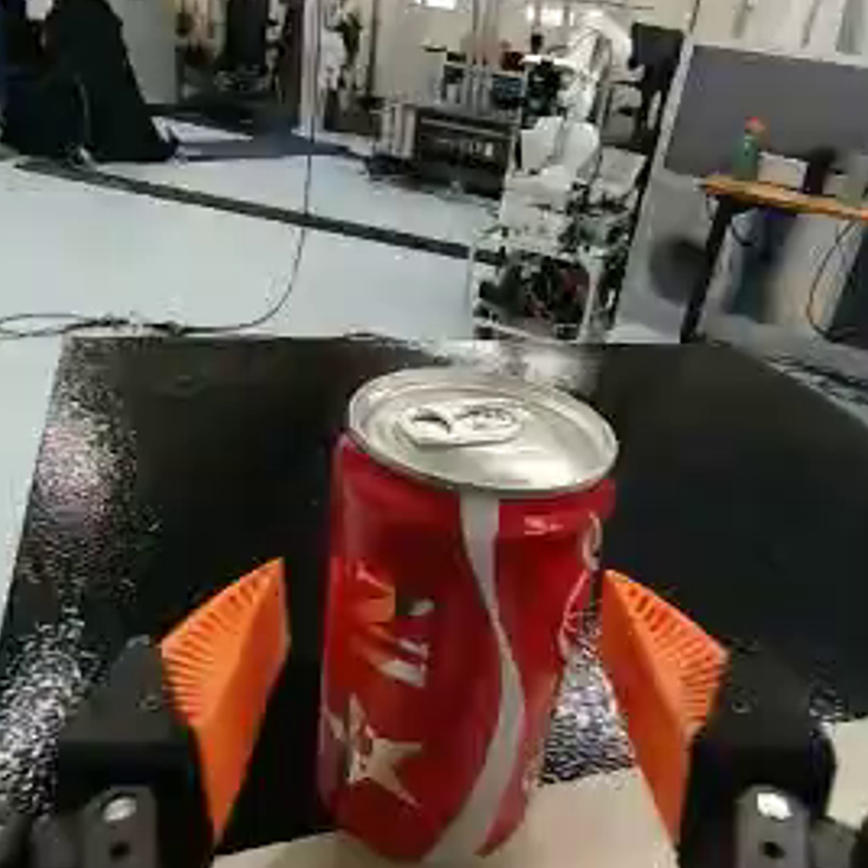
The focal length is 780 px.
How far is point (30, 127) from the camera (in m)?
5.09
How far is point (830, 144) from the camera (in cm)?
294.6
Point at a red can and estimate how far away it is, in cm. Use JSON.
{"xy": [474, 493], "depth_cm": 13.4}
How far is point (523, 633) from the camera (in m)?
0.15
